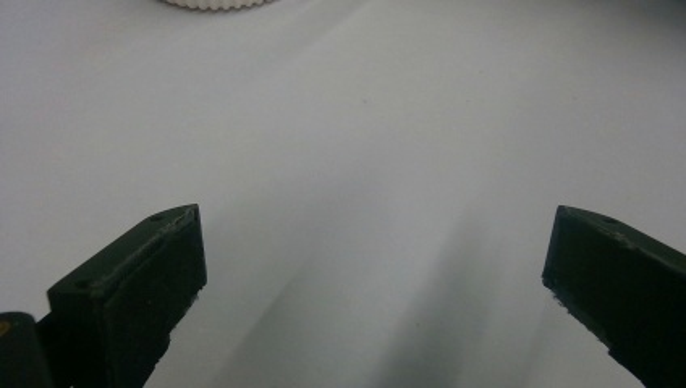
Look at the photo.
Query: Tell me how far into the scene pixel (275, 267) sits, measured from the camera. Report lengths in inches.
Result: 5.2 inches
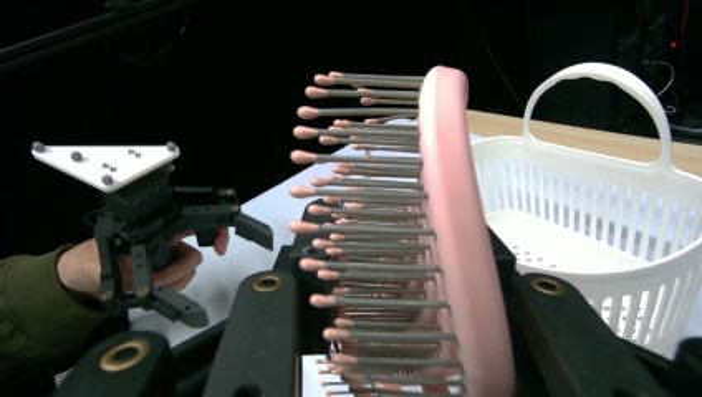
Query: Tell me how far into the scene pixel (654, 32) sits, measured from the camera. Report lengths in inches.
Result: 49.0 inches
